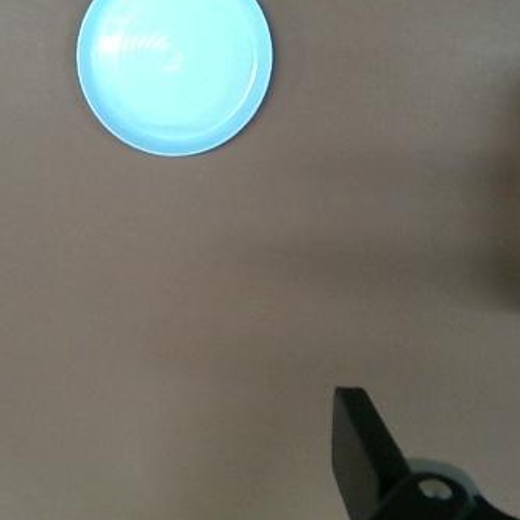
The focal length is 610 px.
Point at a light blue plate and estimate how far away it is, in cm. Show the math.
Pixel: (175, 53)
Endpoints: (77, 56), (270, 56)
Apparent size = 270 - 77 = 193 px
Actual size ~ 18.4 cm
Distance = focal length * actual size / apparent size = 610 * 18.4 / 193 = 58.2 cm
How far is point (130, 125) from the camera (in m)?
0.595
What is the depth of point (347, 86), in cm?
58.5
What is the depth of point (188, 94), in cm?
58.9
